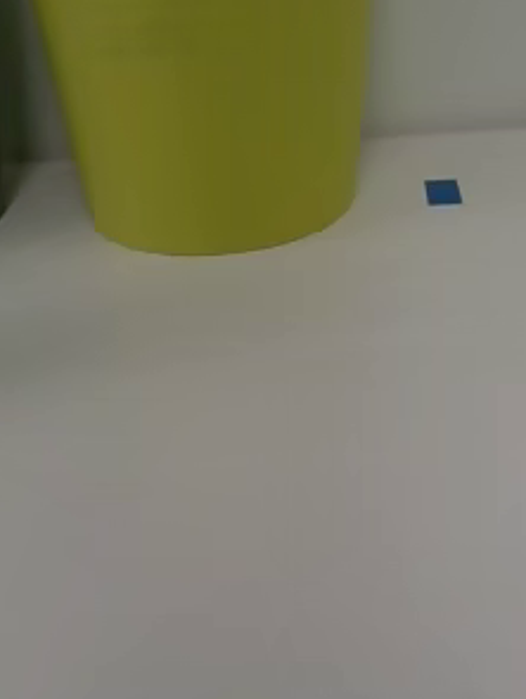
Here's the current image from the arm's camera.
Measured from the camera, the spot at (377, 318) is 0.434 meters away.
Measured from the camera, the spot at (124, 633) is 0.277 meters away.
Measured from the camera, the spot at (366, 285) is 0.463 meters away.
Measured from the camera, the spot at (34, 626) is 0.282 meters away.
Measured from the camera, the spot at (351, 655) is 0.266 meters away.
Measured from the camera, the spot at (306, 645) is 0.271 meters away.
